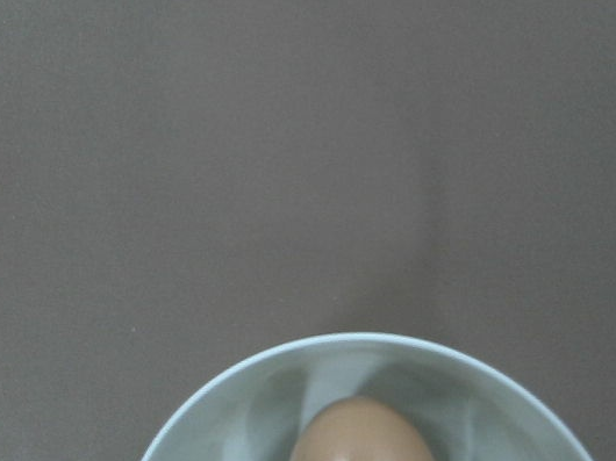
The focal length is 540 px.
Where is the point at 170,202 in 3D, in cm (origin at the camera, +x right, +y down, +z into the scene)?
(-4.6, -0.9, 18.4)

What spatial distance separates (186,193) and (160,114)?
29 millimetres

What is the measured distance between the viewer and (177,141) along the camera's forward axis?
185 mm

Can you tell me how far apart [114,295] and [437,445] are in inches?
4.57

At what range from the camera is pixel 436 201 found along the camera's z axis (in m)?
0.173

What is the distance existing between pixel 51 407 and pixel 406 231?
13.4 cm

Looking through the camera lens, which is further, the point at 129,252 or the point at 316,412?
the point at 129,252

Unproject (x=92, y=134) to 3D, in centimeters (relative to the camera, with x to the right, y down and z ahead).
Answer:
(-7.4, -3.3, 18.9)

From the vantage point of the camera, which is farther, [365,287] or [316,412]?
[365,287]

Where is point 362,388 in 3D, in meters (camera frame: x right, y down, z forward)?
(0.017, 0.049, 0.165)

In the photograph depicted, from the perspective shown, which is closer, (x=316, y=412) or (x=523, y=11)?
(x=316, y=412)

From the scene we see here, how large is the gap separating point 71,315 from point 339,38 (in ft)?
0.427

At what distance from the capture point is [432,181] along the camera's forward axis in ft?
0.568

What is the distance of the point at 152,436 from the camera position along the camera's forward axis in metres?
0.181

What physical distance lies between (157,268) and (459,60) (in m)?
0.121

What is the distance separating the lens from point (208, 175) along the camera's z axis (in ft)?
0.599

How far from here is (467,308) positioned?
170mm

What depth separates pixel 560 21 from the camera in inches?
6.72

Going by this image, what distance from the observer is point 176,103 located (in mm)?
185

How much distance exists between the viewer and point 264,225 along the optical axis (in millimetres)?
179

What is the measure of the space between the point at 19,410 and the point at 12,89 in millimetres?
112
